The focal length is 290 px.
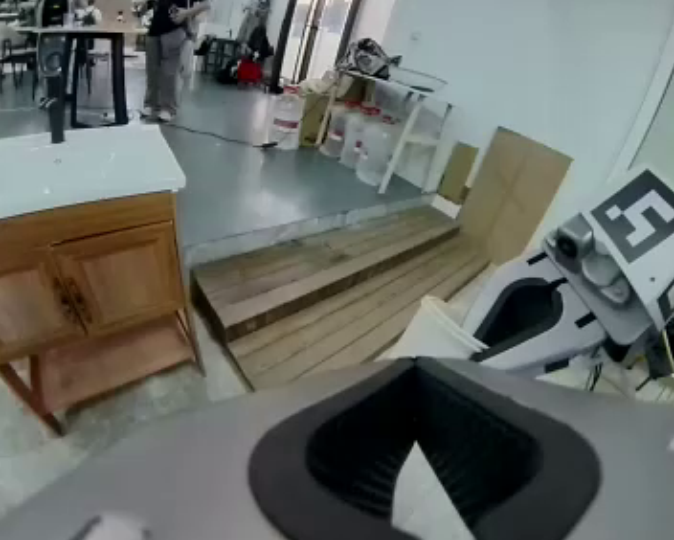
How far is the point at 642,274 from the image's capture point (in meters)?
0.10

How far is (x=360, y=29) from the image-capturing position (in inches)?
107.87

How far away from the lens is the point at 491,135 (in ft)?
5.88

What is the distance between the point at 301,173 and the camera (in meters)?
1.97

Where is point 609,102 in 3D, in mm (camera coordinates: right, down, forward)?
(1699, -1044, 1105)

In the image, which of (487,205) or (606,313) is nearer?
(606,313)

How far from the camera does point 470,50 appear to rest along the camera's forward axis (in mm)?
1668

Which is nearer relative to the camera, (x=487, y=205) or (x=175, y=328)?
(x=175, y=328)

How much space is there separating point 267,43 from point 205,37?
4.778 feet

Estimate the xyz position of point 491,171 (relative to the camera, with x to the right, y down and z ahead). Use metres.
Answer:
(1.129, -0.726, 1.851)

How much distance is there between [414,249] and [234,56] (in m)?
5.16

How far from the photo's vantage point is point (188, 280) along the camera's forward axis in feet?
4.03

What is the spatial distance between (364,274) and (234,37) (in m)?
5.49

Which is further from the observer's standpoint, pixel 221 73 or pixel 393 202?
pixel 221 73

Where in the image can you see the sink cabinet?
(46,221)

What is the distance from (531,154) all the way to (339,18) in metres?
3.12

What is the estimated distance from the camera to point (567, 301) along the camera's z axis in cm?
15.6

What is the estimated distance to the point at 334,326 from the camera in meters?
1.22
